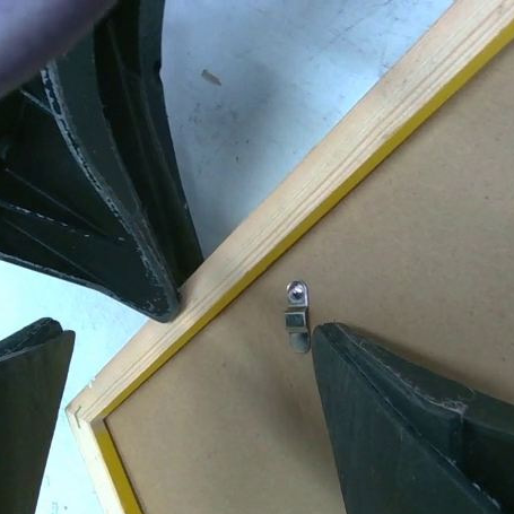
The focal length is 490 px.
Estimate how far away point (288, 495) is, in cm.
16.3
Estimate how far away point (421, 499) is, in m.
0.08
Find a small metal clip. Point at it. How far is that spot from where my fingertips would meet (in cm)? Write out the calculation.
Where the fingertips would meet: pixel (189, 330), depth ≈ 14.9 cm
Small metal clip: pixel (297, 293), depth ≈ 16.1 cm
Ahead = object depth − fingertip depth = 16.1 − 14.9 = 1.2 cm
Right of the fingertips ≈ 3.5 cm
Down from the fingertips ≈ -1.1 cm
Total distance = √(ahead² + right² + down²) = √(1.2² + 3.5² + (-1.1)²) = 3.9 cm
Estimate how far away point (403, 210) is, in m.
0.14
